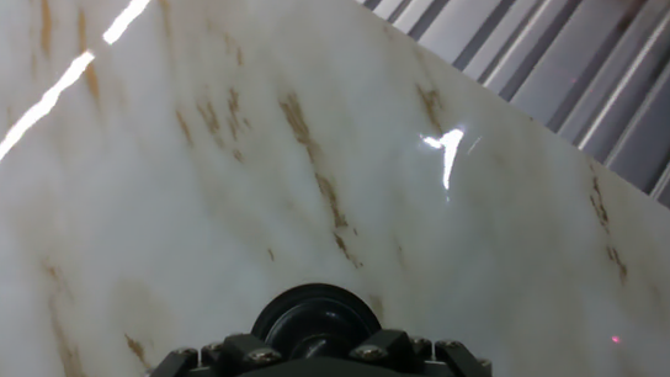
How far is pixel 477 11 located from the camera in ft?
1.349

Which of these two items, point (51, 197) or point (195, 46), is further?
point (195, 46)

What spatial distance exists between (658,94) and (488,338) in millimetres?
217

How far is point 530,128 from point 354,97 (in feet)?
0.412

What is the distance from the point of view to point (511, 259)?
1.230 ft

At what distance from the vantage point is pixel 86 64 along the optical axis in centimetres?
38.3

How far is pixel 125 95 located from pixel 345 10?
0.167 metres

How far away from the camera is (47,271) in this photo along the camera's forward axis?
35.5cm

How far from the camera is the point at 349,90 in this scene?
1.284 ft

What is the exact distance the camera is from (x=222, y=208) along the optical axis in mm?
370

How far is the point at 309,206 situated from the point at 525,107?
0.169 m

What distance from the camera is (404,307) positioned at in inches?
14.37

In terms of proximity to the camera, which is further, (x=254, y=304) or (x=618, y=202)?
(x=618, y=202)

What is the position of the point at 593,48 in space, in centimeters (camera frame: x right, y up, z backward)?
(18.9, 10.2, -41.2)

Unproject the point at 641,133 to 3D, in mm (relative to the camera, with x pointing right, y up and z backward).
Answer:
(217, 39, -401)

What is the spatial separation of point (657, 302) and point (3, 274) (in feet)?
1.400

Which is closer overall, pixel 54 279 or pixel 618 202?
pixel 54 279

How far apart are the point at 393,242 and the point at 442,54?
0.141 metres

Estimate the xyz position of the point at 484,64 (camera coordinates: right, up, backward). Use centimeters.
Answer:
(10.8, 8.9, -40.3)

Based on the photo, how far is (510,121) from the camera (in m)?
0.394

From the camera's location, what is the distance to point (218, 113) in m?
0.382
